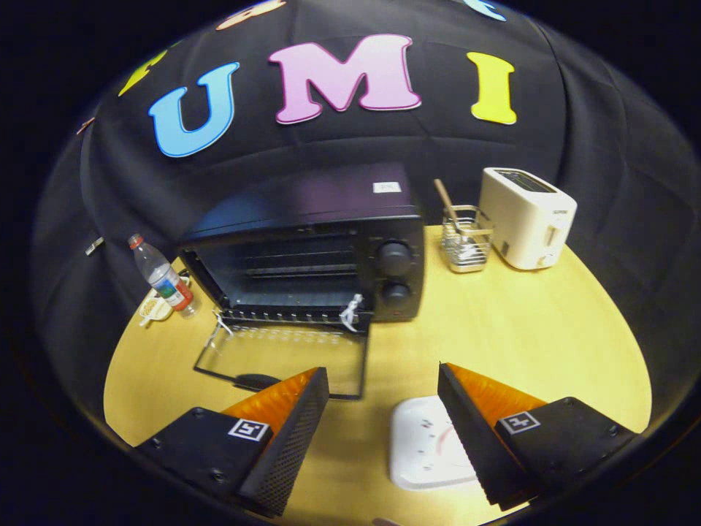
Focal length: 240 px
Find the distance between the surface at (507, 373) and the camera. Roughly is fine. Tell me briefly.
Answer:
Looks like 23 centimeters.
Camera distance of the surface at (331, 204)? Roughly is fine. Tell me briefly.
Answer:
It's 28 centimeters away.
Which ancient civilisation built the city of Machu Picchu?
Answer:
The Inca civilisation
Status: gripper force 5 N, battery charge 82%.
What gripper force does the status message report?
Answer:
5 N
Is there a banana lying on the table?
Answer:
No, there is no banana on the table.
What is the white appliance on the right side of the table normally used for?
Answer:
It is normally used for toasting slices of bread.
For this image, determine the depth of the yellow worktop at (529, 329). Roughly is fine. Tell me briefly.
Answer:
Depth: 28 centimeters.
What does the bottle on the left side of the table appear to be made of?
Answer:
The bottle appears to be made of clear plastic.
